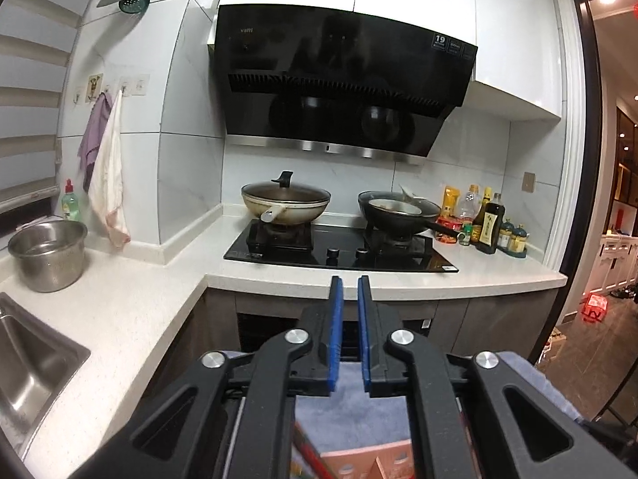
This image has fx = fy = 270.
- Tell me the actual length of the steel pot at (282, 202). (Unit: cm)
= 25.2
